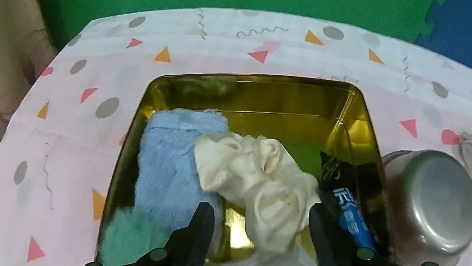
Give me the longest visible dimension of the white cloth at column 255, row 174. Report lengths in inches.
3 inches
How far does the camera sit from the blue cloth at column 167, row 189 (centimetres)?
14 centimetres
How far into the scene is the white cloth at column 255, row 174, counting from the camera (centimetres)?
14 centimetres
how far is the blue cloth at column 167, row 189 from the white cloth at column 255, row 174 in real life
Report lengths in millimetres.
58 millimetres
